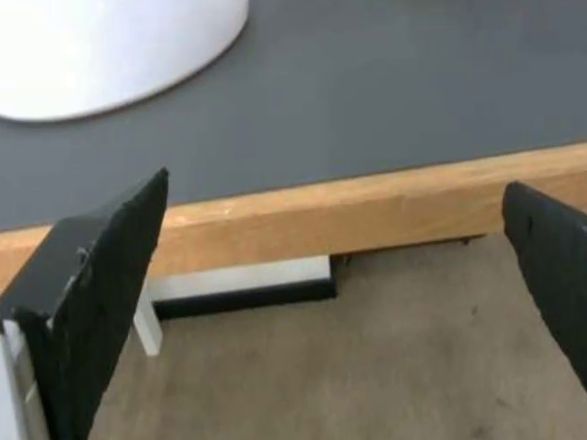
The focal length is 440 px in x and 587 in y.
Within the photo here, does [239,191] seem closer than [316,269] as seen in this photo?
Yes

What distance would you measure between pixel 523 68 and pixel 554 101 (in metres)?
0.028

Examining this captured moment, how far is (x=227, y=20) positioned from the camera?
0.910 ft

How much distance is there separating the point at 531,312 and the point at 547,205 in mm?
1095

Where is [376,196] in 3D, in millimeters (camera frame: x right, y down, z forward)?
(37, -8, 195)

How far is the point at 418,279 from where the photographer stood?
1178mm

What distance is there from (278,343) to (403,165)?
955 millimetres

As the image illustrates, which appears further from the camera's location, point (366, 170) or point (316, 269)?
point (316, 269)

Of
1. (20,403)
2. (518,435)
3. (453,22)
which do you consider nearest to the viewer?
(20,403)

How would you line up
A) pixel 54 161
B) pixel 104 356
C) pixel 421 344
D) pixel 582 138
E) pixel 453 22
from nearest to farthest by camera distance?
pixel 104 356 → pixel 582 138 → pixel 54 161 → pixel 453 22 → pixel 421 344

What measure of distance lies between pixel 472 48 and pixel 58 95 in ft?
0.797

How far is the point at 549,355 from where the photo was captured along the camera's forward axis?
973 mm

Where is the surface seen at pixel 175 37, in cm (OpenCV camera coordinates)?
(-6.9, -7.9, 25.0)

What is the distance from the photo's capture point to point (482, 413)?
2.981ft

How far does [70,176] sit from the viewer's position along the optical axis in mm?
224

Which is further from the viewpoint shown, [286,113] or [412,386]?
[412,386]

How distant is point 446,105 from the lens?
0.226 m

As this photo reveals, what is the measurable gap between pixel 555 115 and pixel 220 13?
0.193 m

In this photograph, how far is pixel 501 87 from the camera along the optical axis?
0.231m

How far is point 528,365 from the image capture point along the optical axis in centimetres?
96.1

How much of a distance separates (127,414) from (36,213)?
0.949 m

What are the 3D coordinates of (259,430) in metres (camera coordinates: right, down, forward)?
(-0.076, 0.347, 0.979)

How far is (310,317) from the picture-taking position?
45.53 inches
